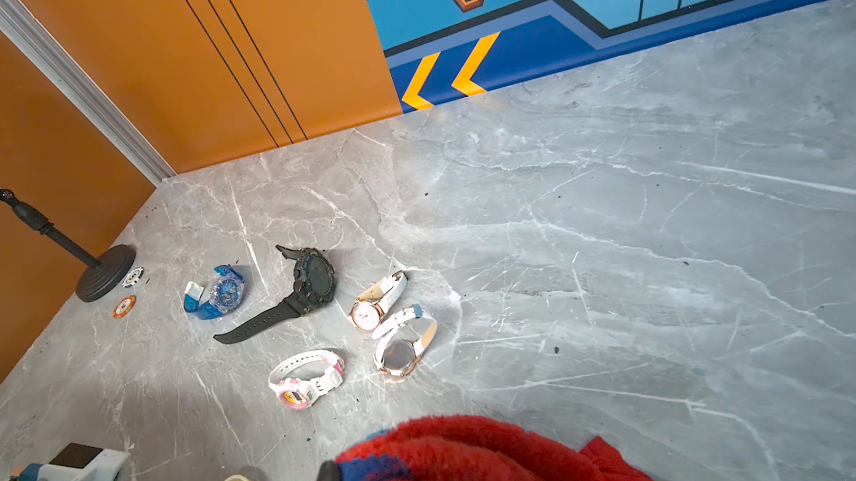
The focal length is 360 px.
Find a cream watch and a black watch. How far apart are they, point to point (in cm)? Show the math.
Cream watch: at (377, 298), depth ≈ 35.7 cm
Black watch: at (314, 271), depth ≈ 36.4 cm
Difference across the image ≈ 6.9 cm
Depth difference = 36.4 - 35.7 = 0.7 cm
Distance = √(difference across the image² + depth difference²) = √(6.9² + 0.7²) = 6.9 cm
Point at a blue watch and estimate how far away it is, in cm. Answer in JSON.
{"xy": [229, 285], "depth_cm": 43.1}
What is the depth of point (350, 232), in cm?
44.2
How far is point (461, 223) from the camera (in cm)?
37.7
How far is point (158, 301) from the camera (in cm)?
52.9
